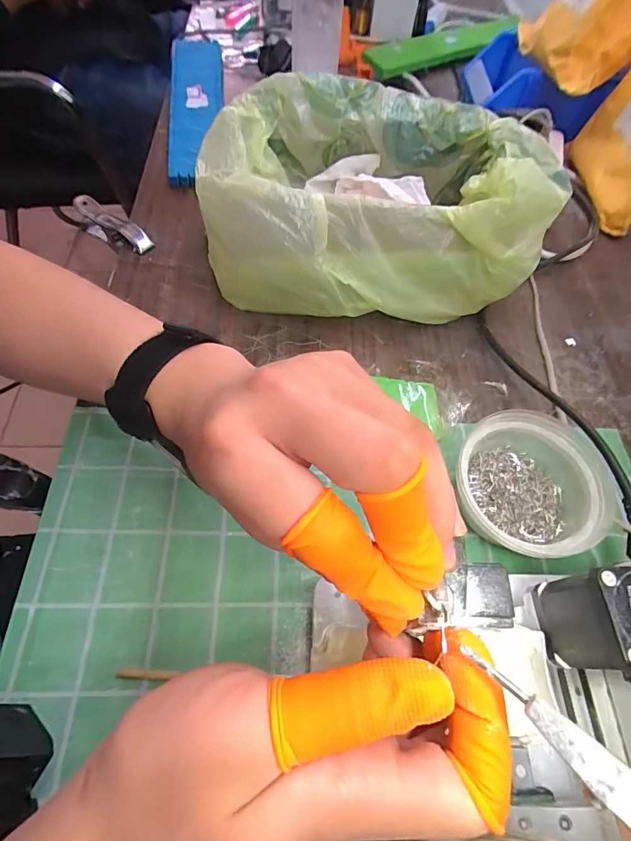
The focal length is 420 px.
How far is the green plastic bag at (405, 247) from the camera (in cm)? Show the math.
Endpoints: (194, 178), (569, 201)
Physical span ~ 34.3 cm
Apparent span = sqrt((569 - 194)**2 + (201 - 178)**2) = 376 px
Depth = focal length * physical span / apparent span = 420 * 34.3 / 376 = 38.3 cm
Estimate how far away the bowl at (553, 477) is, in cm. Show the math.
Endpoints: (457, 493), (620, 494)
Physical span ~ 11.5 cm
Apparent span = sqrt((620 - 457)**2 + (494 - 493)**2) = 163 px
Depth = focal length * physical span / apparent span = 420 * 11.5 / 163 = 29.6 cm
